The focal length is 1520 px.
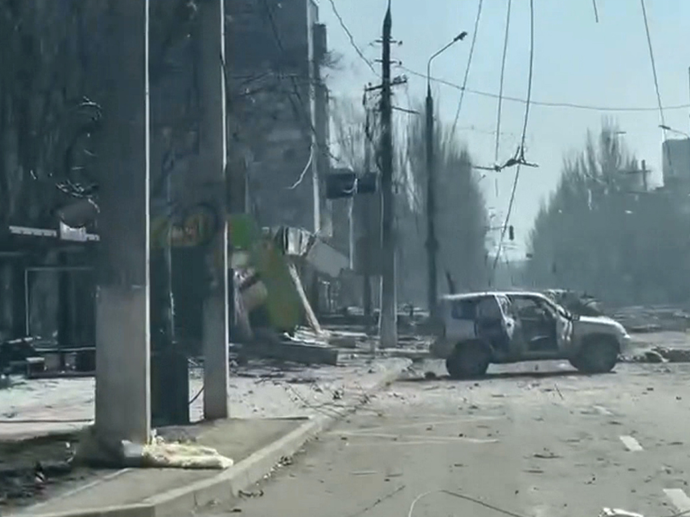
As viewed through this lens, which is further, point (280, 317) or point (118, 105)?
point (280, 317)

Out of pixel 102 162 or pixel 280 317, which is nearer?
pixel 102 162

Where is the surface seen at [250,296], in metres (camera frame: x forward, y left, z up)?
(48.50, 3.03, -1.21)

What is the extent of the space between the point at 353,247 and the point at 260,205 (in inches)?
193

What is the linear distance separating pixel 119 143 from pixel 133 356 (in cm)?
216

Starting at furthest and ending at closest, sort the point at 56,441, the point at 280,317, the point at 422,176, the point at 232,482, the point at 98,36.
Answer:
the point at 422,176
the point at 280,317
the point at 98,36
the point at 56,441
the point at 232,482

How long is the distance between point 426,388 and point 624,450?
13.3 metres

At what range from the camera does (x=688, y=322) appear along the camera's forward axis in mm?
70341

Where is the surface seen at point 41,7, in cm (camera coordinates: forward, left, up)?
(3244, 650, 537)

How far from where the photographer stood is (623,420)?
69.3 feet

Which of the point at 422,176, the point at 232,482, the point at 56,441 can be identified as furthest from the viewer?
the point at 422,176

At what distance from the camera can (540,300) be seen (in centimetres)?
3411

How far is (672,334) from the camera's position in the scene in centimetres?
5959

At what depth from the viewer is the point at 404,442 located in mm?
18555

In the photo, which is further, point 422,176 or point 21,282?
point 422,176

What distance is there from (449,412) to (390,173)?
2116cm

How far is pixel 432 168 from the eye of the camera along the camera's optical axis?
180 feet

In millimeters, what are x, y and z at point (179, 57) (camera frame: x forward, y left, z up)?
(40210, 4380, 5326)

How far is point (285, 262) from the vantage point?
4983 cm

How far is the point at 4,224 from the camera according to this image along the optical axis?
3129cm

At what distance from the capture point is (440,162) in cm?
7055

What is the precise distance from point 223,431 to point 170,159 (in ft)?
51.1

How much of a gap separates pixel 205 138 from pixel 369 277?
3670 cm
